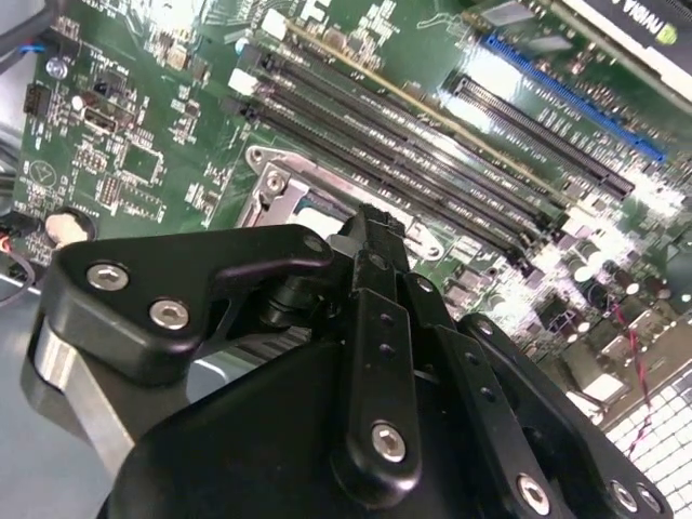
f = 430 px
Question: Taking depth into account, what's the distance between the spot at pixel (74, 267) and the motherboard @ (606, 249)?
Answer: 21.8 cm

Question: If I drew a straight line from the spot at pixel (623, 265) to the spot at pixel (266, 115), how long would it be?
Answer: 18.3 cm

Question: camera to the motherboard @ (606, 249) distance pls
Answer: 20.5 cm

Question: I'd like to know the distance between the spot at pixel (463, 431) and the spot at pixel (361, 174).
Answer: 13.3 cm

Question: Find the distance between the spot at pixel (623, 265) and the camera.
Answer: 20.8 cm

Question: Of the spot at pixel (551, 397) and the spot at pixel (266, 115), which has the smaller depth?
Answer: the spot at pixel (551, 397)

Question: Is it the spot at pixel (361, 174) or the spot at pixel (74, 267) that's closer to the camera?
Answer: the spot at pixel (74, 267)

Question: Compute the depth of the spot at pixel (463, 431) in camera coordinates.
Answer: 7.7 cm

